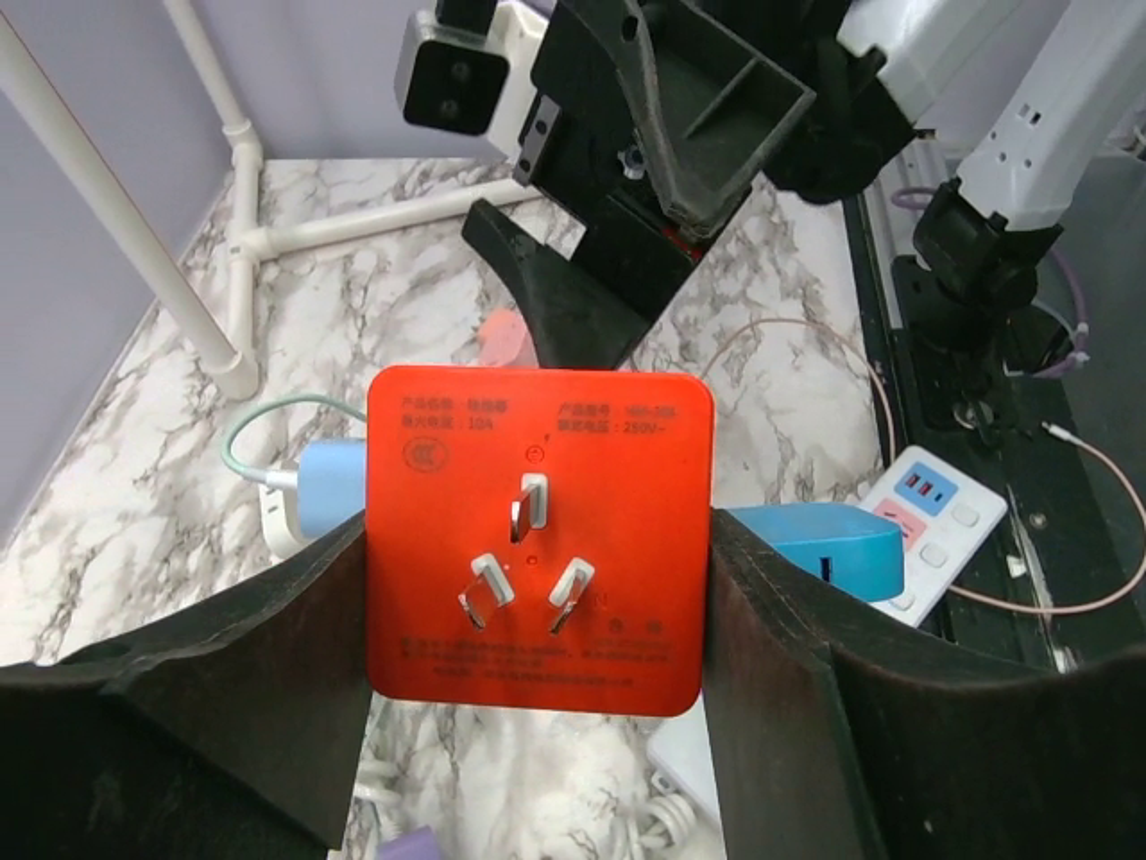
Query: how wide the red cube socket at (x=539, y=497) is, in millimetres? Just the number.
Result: 59
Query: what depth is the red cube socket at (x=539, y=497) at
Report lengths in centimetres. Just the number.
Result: 11.8
